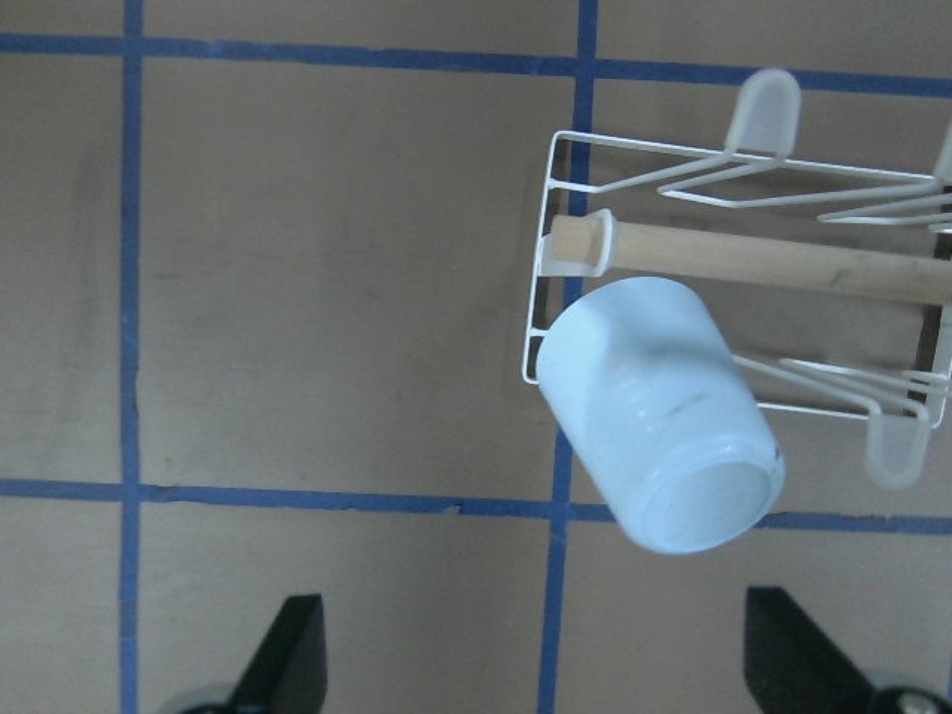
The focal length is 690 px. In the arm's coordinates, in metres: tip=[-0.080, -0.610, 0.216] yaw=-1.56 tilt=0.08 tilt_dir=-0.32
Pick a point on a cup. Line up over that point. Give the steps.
Cup: pixel (643, 386)
Spot straight below the gripper: (494, 450)
Offset right in the image: about 0.045 m
Offset up in the image: about 0.046 m
Image right, in the arm's axes = (cos(yaw), sin(yaw)) = (cos(-1.56), sin(-1.56)) = (0.011, -1.000)
Image up, in the arm's axes = (-sin(yaw), cos(yaw)) = (1.000, 0.011)
Move = offset right * image right + offset up * image up = 0.045 * (0.011, -1.000) + 0.046 * (1.000, 0.011) = (0.046, -0.044) m
Target = tip + move = (-0.080, -0.610) + (0.046, -0.044) = (-0.034, -0.654) m
Length of the move = sqrt(0.046^2 + (-0.044)^2) = 0.064 m
Lined up to begin with (within 0.02 m)? 0.064 >= 0.02, so no
